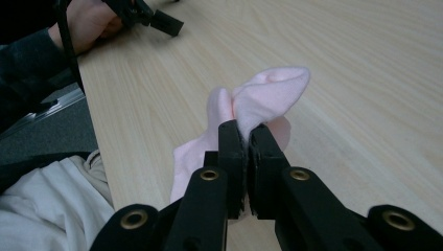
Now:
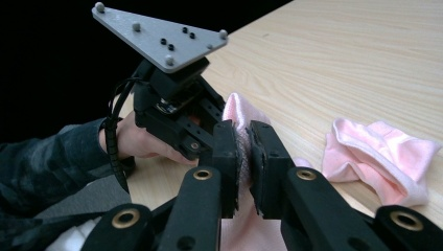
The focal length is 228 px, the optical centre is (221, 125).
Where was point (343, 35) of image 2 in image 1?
out of view
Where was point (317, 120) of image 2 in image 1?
[321, 75]
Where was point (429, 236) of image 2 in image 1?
on the gripper
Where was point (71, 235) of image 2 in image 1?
[33, 180]
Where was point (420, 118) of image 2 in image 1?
[440, 86]
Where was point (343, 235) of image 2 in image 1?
on the gripper
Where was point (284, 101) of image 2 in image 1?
[285, 46]
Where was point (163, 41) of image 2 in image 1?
out of view
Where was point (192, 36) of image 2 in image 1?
moved
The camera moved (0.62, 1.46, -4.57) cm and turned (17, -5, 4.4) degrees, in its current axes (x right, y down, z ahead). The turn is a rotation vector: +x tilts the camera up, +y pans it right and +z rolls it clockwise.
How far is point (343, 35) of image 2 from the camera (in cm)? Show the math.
Match in image 1: out of view, so can't triangulate
Estimated depth: about 41.1 cm
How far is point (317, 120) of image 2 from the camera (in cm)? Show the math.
Match in image 1: (321, 75)
Lens distortion: small
With the camera's turn undone = (321, 75) rotated by (-17, 5, -4.4) degrees = (341, 134)
Parallax in x = 341 - 317 = 24 px
Pixels from centre = 341 - 221 = 120 px
Depth = (focal length * move right - pixels from centre * move ahead) / parallax = (228 * 0.62 - 120 * (-4.57)) / 24 = (141.36 - (-548.4)) / 24 = 689.76 / 24 = 28.7 cm
